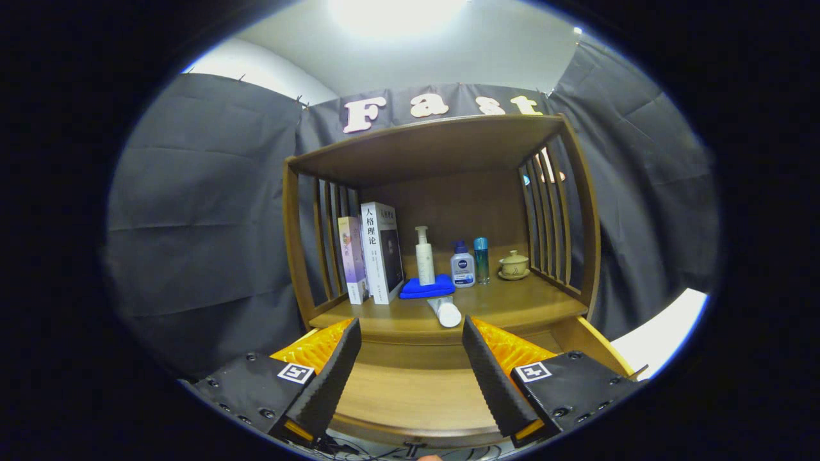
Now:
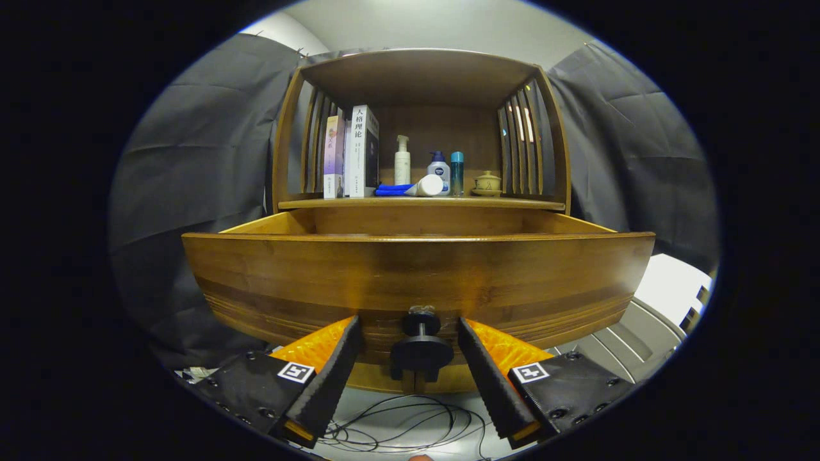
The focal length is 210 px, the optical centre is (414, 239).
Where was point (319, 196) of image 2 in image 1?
[345, 301]
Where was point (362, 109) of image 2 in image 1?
[371, 207]
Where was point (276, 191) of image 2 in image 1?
[303, 310]
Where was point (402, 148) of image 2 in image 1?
[422, 240]
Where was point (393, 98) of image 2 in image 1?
[406, 174]
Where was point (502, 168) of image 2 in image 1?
[529, 240]
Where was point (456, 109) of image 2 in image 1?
[473, 177]
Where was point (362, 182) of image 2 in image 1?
[385, 289]
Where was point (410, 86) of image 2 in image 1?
[418, 163]
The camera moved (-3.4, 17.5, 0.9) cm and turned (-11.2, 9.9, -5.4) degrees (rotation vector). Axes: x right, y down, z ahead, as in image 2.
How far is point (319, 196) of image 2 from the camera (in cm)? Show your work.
In image 1: (345, 301)
Lens distortion: too large to triangulate
Depth ≈ 47.4 cm
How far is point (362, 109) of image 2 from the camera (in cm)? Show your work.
In image 1: (371, 207)
Lens distortion: too large to triangulate
Depth ≈ 39.9 cm
